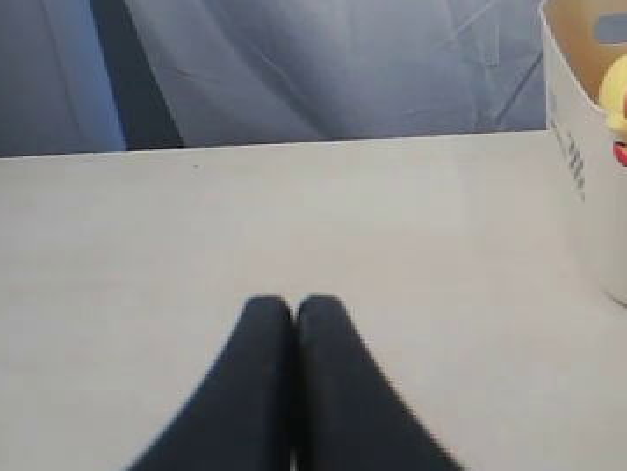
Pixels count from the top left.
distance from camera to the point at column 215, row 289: 64.5 centimetres
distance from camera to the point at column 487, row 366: 55.9 centimetres
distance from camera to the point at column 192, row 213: 73.0 centimetres
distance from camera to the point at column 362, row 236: 68.3 centimetres
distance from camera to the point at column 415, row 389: 55.0 centimetres
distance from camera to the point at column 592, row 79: 71.3 centimetres
